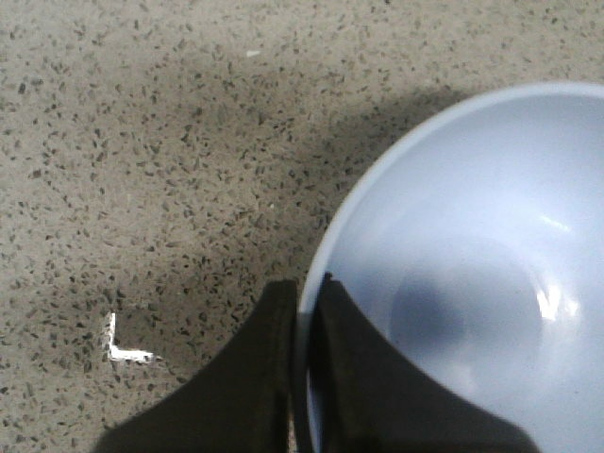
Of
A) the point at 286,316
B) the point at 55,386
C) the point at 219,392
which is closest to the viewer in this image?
the point at 219,392

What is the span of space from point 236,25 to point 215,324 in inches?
4.05

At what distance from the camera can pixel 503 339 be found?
16.7 centimetres

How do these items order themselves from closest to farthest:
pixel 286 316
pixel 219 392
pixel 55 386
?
pixel 219 392, pixel 286 316, pixel 55 386

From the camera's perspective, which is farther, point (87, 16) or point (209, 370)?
point (87, 16)

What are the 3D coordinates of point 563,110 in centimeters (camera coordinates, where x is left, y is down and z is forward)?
(-7.1, -2.6, 12.7)

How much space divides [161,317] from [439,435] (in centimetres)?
11.5

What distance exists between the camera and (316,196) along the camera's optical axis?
161mm

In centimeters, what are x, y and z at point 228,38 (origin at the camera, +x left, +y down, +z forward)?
(2.6, -5.8, 16.1)

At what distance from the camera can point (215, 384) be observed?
0.238ft

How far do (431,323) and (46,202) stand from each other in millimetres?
137

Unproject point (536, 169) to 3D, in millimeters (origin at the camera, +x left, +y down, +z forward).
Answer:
(-75, -12, 149)

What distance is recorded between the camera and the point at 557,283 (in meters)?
0.165

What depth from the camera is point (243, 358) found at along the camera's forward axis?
0.267 ft

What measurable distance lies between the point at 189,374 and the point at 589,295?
0.139m

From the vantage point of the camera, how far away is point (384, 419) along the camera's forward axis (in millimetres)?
63

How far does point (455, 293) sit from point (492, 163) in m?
0.048

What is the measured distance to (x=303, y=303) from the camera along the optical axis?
0.366ft

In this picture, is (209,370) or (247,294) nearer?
(209,370)

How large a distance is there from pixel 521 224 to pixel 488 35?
7.0cm

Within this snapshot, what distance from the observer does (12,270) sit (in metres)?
0.150

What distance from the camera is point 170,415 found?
0.208 feet

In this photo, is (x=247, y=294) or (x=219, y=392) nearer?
(x=219, y=392)
